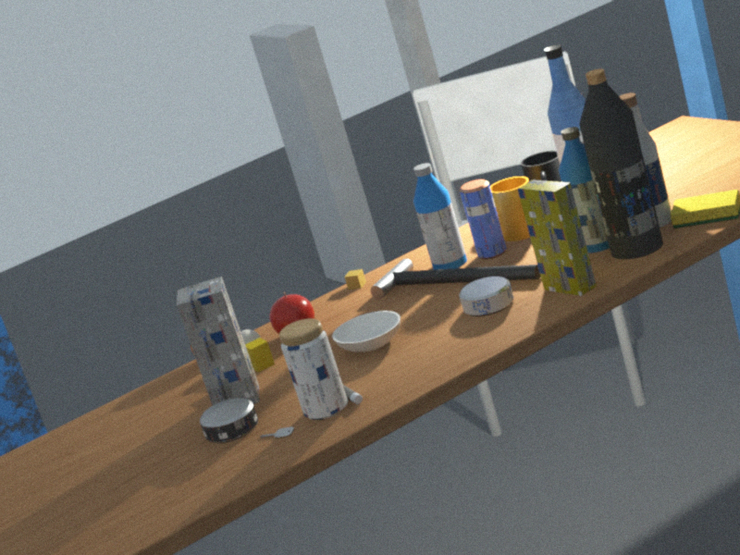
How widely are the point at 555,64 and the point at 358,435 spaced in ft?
2.820

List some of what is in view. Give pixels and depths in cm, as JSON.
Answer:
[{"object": "jar", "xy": [313, 369], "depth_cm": 225.4}, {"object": "can", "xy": [228, 420], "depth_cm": 229.7}]

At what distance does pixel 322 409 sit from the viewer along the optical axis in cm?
227.6

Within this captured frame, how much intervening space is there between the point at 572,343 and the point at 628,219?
75.88 inches

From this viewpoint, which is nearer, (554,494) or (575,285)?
(575,285)

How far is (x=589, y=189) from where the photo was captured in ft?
8.388

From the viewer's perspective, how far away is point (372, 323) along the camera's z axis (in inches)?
100.05

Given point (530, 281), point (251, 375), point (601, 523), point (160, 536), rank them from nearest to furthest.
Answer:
point (160, 536)
point (251, 375)
point (530, 281)
point (601, 523)

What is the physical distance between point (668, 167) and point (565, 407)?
1.280 meters

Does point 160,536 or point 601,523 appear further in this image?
point 601,523

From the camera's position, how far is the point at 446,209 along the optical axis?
2681 millimetres

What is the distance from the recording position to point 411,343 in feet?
8.072

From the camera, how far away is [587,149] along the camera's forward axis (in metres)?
2.485

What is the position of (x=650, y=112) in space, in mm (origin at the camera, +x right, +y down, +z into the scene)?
(1139, -670, 6231)

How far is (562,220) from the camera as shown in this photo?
94.39 inches

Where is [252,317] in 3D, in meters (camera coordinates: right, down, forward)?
(-0.407, 0.140, 5.336)

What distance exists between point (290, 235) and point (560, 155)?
3.362 metres

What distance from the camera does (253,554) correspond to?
3.789 meters
